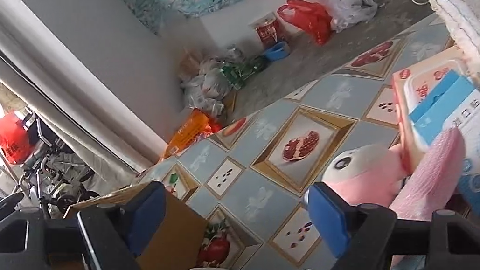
1. How much length does the red bag @ (309, 17) have? No need to be exact. Say it as you would aloud.
two hundred seventy-nine millimetres
2. Which is closer to where the photo was taken from, the red bag @ (309, 17) or the cardboard box @ (172, 249)?
the cardboard box
